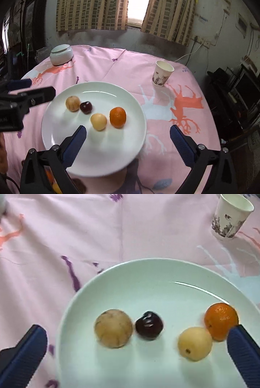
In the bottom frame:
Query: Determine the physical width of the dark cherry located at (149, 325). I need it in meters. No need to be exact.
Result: 0.03 m
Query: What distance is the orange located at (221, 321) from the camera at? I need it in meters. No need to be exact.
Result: 0.23 m
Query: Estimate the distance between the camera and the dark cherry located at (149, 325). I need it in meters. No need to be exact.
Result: 0.24 m
